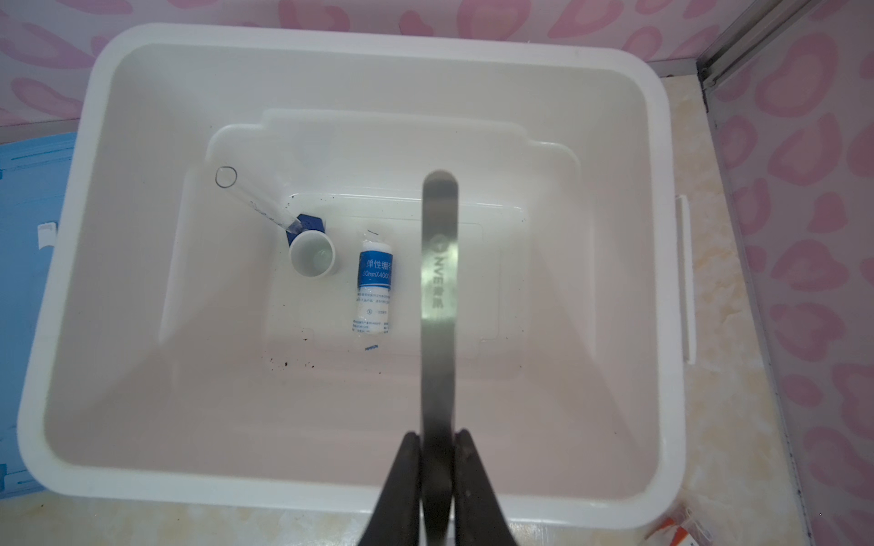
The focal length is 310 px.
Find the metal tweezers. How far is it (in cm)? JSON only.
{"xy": [438, 283], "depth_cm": 7.3}
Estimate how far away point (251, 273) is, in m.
0.29
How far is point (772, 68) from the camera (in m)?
0.34
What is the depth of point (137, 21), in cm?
27.7
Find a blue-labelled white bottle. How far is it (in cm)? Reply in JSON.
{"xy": [374, 287], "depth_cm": 29.5}
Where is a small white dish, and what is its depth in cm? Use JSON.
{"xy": [312, 258], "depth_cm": 31.4}
